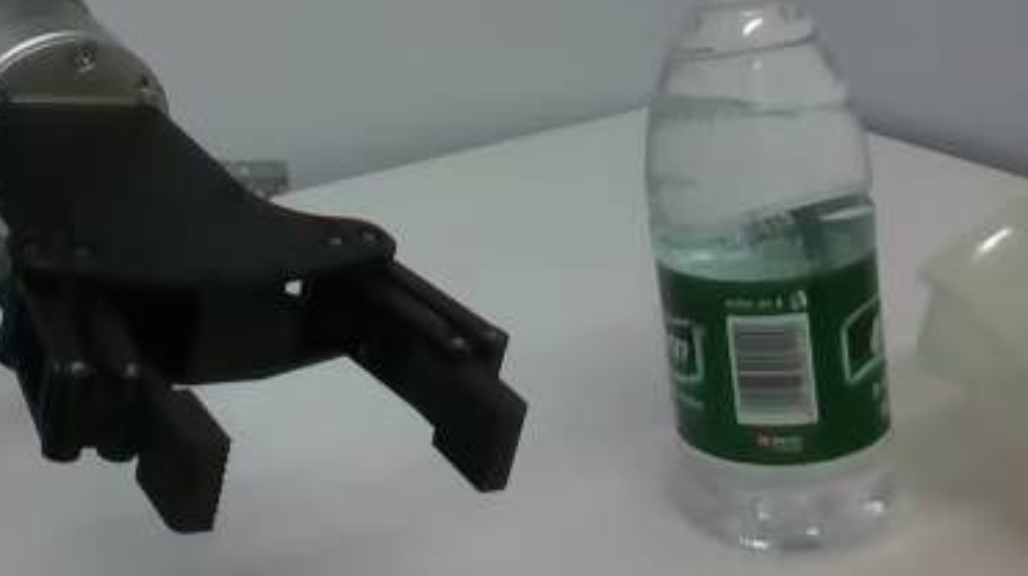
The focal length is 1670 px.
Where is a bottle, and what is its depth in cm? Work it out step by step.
Location: (760, 214)
Edge pixels: (651, 237), (875, 216)
Apparent size = sqrt((875 - 651)^2 + (237 - 216)^2) = 225 px
True size: about 5.9 cm
Depth = focal length * true size / apparent size = 1670 * 5.9 / 225 = 43.8 cm
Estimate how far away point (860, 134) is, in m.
0.456
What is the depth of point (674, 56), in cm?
45.9
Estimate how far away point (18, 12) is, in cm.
45.2
